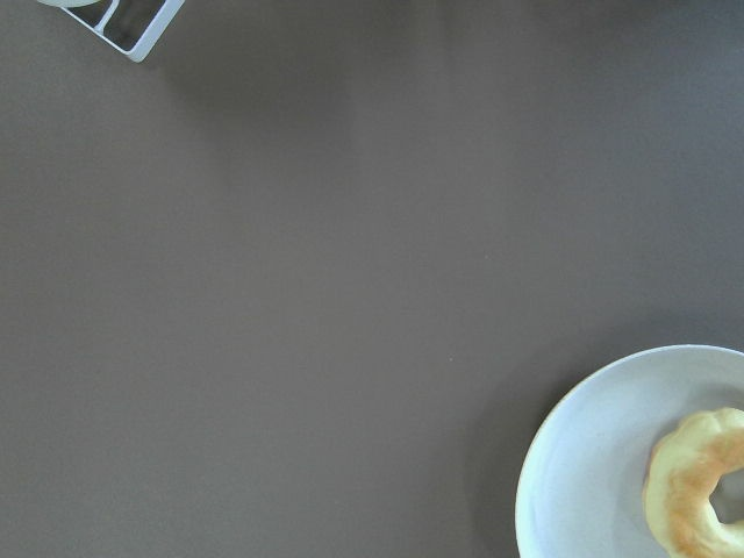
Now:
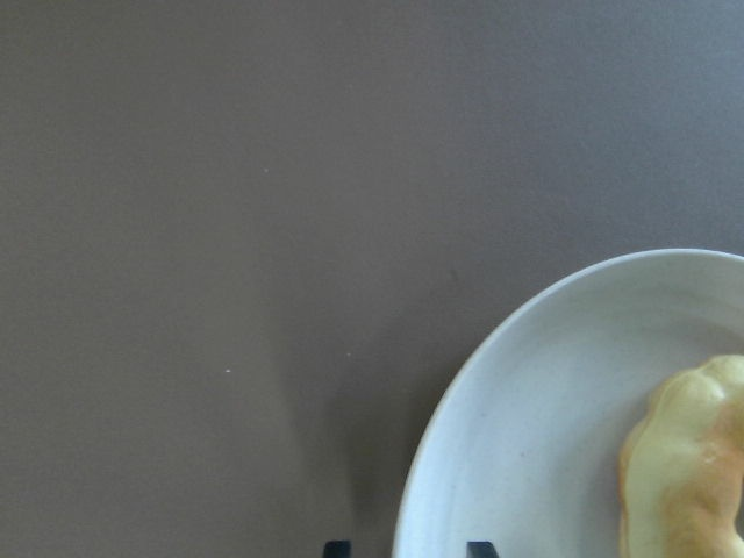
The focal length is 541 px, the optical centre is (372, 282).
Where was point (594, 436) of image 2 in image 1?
[642, 434]
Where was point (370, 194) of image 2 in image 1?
[541, 278]
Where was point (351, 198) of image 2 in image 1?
[530, 279]
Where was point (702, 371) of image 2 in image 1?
[714, 414]
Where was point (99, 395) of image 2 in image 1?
[389, 360]
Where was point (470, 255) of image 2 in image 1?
[592, 321]
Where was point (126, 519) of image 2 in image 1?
[393, 420]
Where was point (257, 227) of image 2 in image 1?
[477, 288]
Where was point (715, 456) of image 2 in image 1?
[705, 460]
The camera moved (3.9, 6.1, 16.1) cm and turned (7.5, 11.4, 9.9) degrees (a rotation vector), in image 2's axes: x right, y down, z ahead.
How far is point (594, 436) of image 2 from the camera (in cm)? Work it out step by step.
In image 1: (642, 434)
Lens distortion: small
Without the rotation = (642, 434) rotated by (-7.5, -11.4, -9.9) degrees = (553, 459)
Parallax in x = 553 - 594 = -41 px
Pixels from centre = 553 - 372 = 181 px
Depth = (focal length * move right - pixels from centre * move ahead) / parallax = (541 * 3.9 - 181 * 16.1) / (-41) = (2109.9 - 2914.1) / (-41) = -804.2 / (-41) = 19.6 cm
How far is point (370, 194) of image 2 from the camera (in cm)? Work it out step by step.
In image 1: (541, 278)
Lens distortion: small
Without the rotation = (541, 278) rotated by (-7.5, -11.4, -9.9) degrees = (432, 329)
Parallax in y = 329 - 194 = 135 px
Pixels from centre = 329 - 282 = 47 px
Depth = (focal length * move down - pixels from centre * move ahead) / parallax = (541 * 6.1 - 47 * 16.1) / 135 = (3300.1 - 756.7) / 135 = 2543.4 / 135 = 18.8 cm
